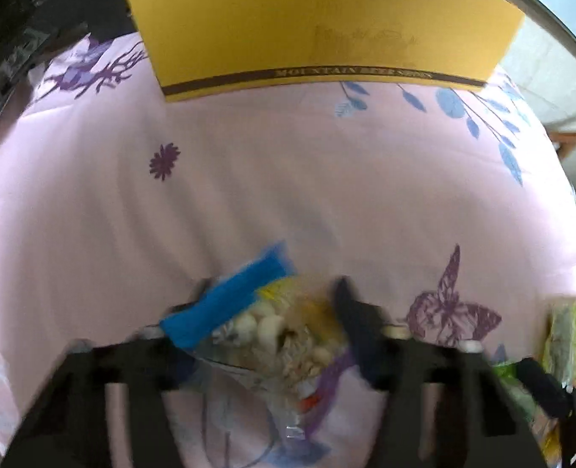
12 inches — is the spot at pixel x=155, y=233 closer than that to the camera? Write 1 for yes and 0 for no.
1
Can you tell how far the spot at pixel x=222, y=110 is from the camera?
167 millimetres
